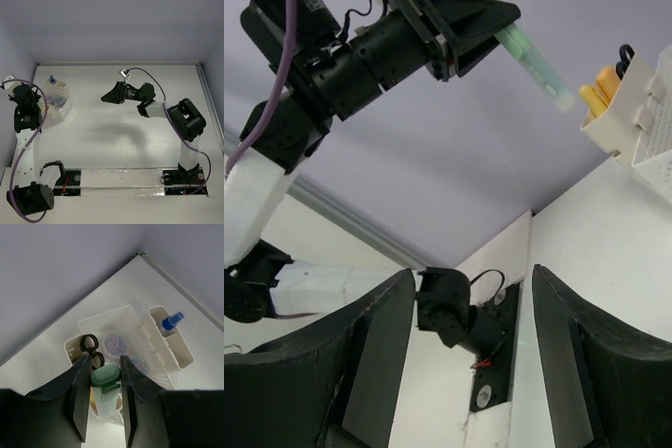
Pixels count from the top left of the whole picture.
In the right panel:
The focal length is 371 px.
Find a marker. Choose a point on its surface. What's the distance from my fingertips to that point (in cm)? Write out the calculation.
Where the fingertips would meet: at (473, 274), depth ≈ 14.9 cm
Marker: at (536, 61), depth ≈ 36.6 cm
Forward = object depth - fingertip depth = 36.6 - 14.9 = 21.7 cm
Right of the fingertips ≈ 5.5 cm
Down from the fingertips ≈ -18.4 cm
Straight-line distance = sqrt(forward^2 + right^2 + down^2) = sqrt(21.7^2 + 5.5^2 + (-18.4)^2) = 29.0 cm
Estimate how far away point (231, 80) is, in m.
0.632
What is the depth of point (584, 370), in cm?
7.0
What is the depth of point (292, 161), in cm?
37.6
